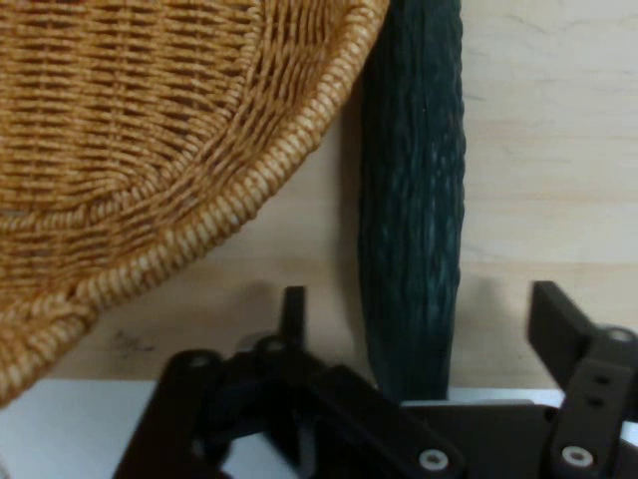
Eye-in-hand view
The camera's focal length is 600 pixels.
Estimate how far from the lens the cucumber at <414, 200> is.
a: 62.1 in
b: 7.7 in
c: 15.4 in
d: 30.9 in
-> b: 7.7 in
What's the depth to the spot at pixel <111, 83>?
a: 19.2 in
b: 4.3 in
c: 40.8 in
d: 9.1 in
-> d: 9.1 in
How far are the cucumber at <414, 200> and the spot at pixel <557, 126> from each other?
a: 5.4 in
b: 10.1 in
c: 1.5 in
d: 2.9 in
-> d: 2.9 in
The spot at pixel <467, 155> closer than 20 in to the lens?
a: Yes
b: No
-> a: Yes
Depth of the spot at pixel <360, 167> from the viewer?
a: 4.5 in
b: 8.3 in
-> b: 8.3 in
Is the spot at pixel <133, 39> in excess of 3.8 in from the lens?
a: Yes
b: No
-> a: Yes
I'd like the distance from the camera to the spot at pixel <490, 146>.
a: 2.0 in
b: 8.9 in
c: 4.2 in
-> b: 8.9 in
